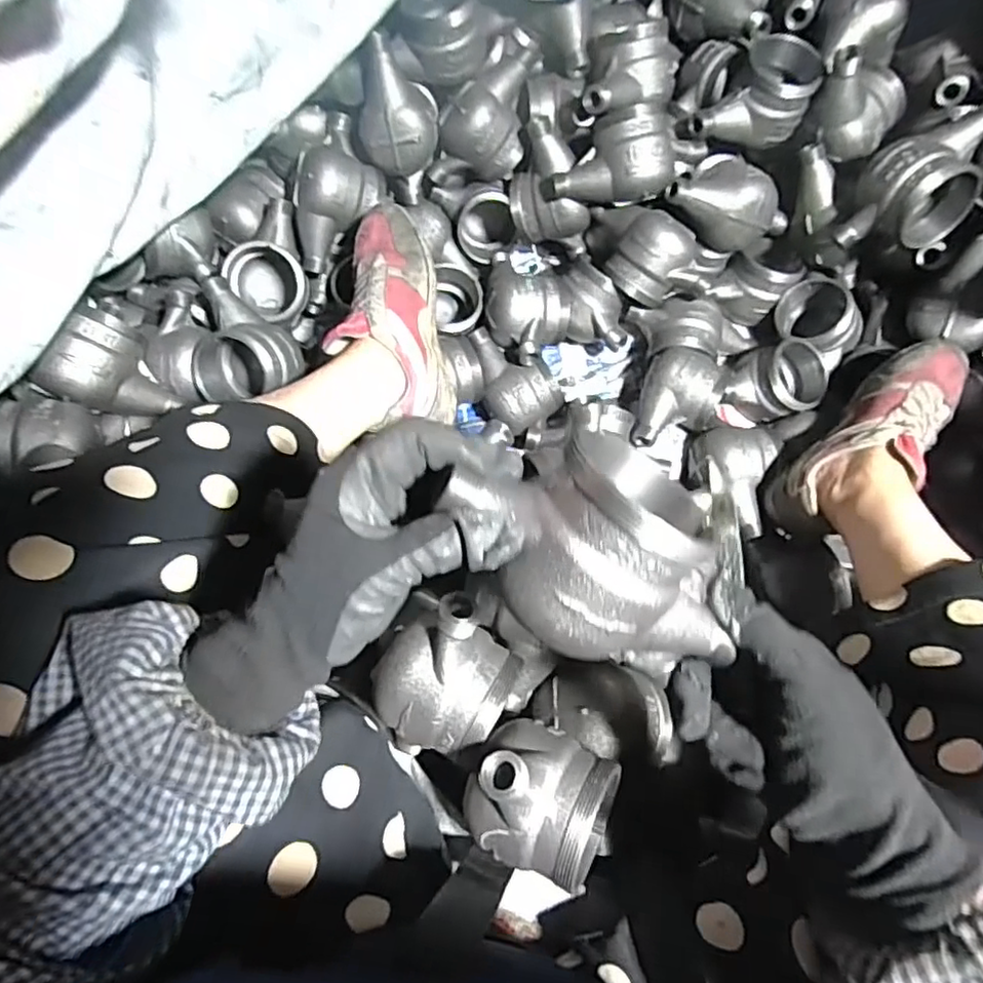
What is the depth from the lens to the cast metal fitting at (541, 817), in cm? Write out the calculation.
Edges: (469, 776), (604, 837)
True size parallel to the image plane ≈ 9.0 cm
Size in pixels = √((604 - 469)² + (837 - 776)²) = 148 px
Focal length ≈ 630 px
Depth = focal length × true size / size in pixels = 630 × 9.0 / 148 = 38.3 cm
